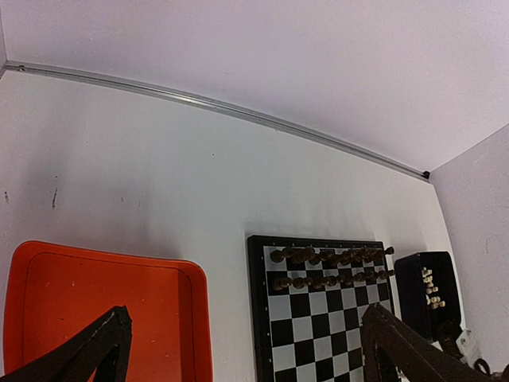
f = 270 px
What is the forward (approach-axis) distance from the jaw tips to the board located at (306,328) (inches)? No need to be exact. 6 in
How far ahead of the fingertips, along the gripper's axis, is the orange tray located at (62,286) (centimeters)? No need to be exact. 9 cm
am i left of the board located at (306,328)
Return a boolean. True
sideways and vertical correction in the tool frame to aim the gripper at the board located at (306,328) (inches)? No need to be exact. 3 in to the right; 8 in down
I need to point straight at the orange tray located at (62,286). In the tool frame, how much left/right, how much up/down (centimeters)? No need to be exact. 19 cm to the left; 10 cm down
